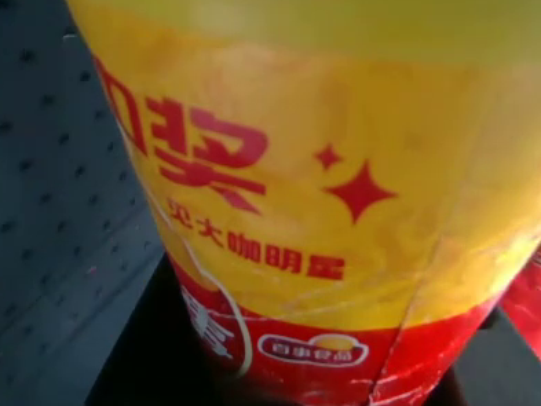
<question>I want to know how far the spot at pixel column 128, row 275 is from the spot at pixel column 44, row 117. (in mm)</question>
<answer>~157 millimeters</answer>
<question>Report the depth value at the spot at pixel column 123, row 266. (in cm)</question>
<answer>~32.5 centimeters</answer>
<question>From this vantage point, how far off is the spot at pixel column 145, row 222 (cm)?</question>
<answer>~32.7 centimeters</answer>
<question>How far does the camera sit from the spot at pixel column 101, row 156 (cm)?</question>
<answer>~25.8 centimeters</answer>
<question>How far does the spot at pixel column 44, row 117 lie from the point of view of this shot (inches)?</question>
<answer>~8.3 inches</answer>
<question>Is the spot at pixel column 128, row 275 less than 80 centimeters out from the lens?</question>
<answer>yep</answer>
